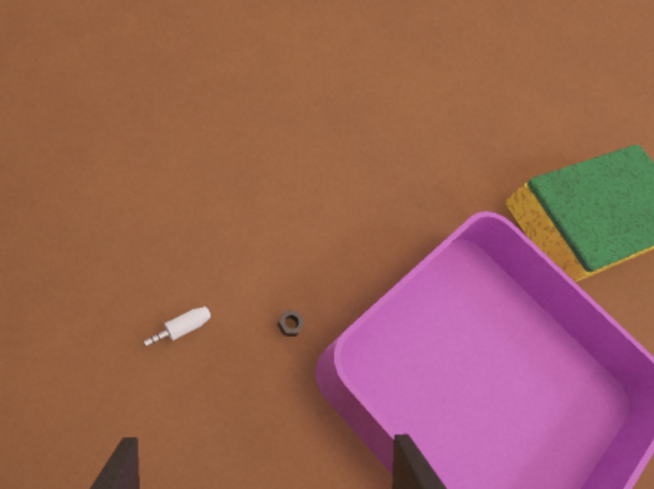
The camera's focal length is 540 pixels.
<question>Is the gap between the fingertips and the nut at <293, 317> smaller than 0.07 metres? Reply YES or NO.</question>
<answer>NO</answer>
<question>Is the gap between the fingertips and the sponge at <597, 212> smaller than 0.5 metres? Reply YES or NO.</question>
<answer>YES</answer>
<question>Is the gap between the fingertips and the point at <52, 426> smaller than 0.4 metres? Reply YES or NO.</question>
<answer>YES</answer>
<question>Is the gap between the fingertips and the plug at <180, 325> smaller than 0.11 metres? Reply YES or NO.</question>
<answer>NO</answer>
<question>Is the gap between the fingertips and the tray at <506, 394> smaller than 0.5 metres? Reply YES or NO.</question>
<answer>YES</answer>
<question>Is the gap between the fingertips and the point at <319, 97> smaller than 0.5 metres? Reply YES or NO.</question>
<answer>YES</answer>
